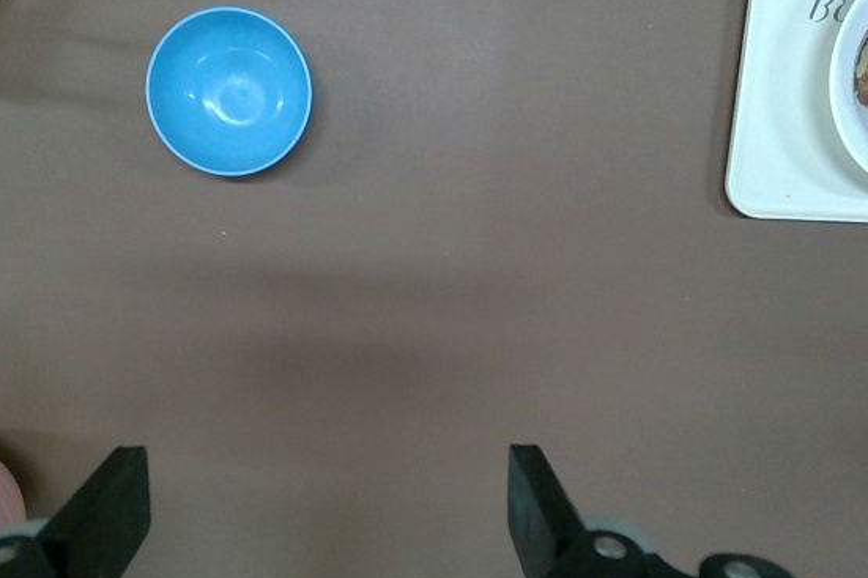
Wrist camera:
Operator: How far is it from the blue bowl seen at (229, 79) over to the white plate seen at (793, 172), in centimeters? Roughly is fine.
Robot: about 52 centimeters
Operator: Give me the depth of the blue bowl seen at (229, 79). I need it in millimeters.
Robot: about 532 millimeters
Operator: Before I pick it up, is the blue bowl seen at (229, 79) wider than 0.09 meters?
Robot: yes
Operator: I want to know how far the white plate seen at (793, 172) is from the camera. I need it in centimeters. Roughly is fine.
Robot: about 56 centimeters
